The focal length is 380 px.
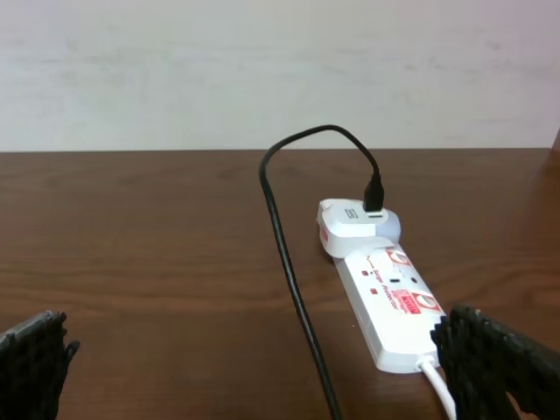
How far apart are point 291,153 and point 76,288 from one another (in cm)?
37.5

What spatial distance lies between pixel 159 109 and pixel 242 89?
0.130 m

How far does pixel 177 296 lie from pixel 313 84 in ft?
1.284

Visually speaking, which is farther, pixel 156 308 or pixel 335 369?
pixel 156 308

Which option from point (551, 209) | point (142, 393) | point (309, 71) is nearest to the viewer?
point (142, 393)

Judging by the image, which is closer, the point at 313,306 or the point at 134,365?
the point at 134,365

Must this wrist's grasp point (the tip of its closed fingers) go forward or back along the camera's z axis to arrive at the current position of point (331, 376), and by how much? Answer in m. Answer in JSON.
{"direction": "forward", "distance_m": 0.178}

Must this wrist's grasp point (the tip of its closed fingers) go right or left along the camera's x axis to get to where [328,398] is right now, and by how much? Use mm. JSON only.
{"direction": "right", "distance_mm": 41}

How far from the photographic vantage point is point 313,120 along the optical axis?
0.608m

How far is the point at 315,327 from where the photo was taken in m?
0.309

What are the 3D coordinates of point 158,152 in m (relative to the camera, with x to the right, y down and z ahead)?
(-0.196, -0.093, 0.591)

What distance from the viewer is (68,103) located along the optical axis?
53.2 centimetres

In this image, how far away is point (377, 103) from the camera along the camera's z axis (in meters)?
0.607

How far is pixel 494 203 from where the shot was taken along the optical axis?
0.495 m

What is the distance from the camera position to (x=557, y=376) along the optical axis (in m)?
0.065

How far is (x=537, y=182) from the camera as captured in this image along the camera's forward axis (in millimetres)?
552

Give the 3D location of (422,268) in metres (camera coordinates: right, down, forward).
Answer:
(0.137, 0.057, 0.379)

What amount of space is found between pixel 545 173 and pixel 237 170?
0.444 meters

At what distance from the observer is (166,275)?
1.147ft

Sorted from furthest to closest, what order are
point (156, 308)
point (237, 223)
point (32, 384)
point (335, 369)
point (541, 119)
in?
1. point (541, 119)
2. point (237, 223)
3. point (156, 308)
4. point (335, 369)
5. point (32, 384)

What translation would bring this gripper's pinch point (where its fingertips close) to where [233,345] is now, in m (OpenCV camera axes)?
(-0.026, 0.070, 0.194)

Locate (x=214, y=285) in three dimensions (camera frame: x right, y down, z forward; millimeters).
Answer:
(-61, 69, 343)

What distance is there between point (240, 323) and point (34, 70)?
0.472m

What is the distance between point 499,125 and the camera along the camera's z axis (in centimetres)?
65.1

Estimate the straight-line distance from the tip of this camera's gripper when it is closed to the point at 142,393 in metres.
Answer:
0.198

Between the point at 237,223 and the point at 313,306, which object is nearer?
the point at 313,306

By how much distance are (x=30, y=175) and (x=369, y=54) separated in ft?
1.710
